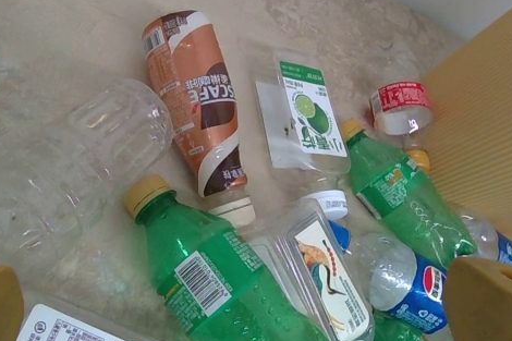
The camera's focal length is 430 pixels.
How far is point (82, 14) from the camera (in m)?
0.347
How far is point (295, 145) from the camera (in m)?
0.351
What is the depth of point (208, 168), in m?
0.302
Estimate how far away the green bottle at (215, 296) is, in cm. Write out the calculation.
Physical span: about 5.6 cm
Opposite edges: (182, 324), (259, 260)
Apparent span = sqrt((259 - 182)^2 + (324 - 260)^2) = 100 px
Distance from the camera = focal length * physical span / apparent span = 430 * 5.6 / 100 = 24.1 cm
